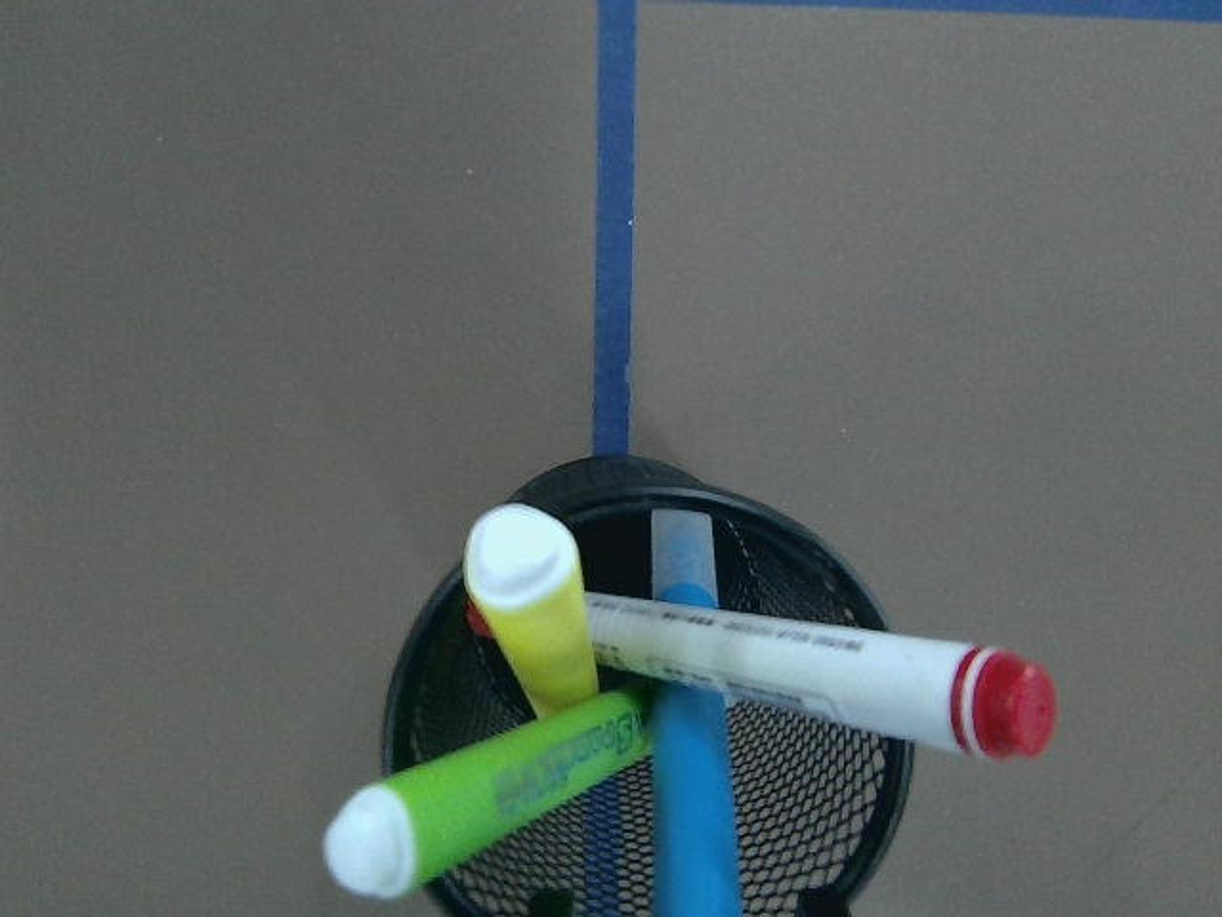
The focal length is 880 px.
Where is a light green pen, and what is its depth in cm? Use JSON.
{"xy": [430, 816], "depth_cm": 12.6}
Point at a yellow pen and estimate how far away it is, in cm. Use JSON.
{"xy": [520, 562], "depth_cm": 12.2}
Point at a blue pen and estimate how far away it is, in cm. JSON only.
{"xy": [694, 791], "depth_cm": 15.6}
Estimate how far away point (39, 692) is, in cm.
23.6
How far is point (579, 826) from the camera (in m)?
0.200
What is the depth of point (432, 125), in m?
0.230
